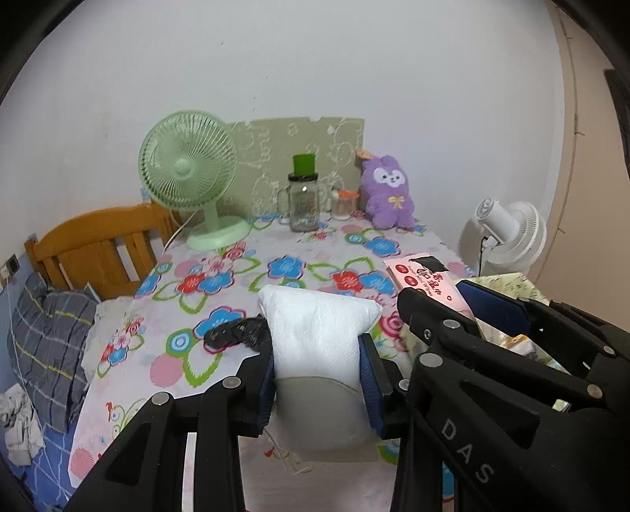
In terms of distance from the camera, by what margin does the flowered table near 236,276 exceed the surface at 260,478?
A: 10.7 inches
B: 5.2 inches
C: 21.9 inches
A

Estimate the camera's range to the black crumpled bag near 236,333.
A: 1.3 inches
B: 2.7 inches
C: 11.3 inches
D: 5.6 inches
C

What's the spatial distance between the small orange-lidded jar near 347,205 and the flowered table near 236,276?
A: 8.5 inches
B: 3.2 inches
C: 5.2 inches
D: 13.8 inches
D

depth check: the small orange-lidded jar near 347,205 vs the white tissue pack near 317,335, which is farther
A: the white tissue pack
B: the small orange-lidded jar
B

The surface at 415,318 is how far from the camera?
A: 2.8 inches
B: 1.4 inches
C: 2.0 inches
D: 4.0 inches
D

The green fan near 189,173 or the purple plush toy near 390,193: which one is nearer the camera?
A: the purple plush toy
B: the green fan
B

What's the depth to the surface at 198,359?
A: 11.2 inches
B: 23.4 inches
A

